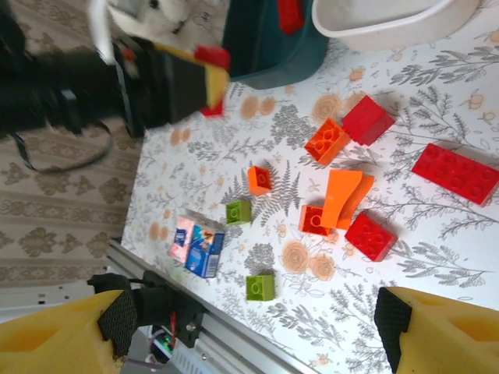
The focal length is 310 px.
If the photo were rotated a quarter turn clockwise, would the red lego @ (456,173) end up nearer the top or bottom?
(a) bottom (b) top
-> (a)
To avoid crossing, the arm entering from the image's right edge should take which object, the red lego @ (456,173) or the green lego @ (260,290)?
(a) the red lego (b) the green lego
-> (a)
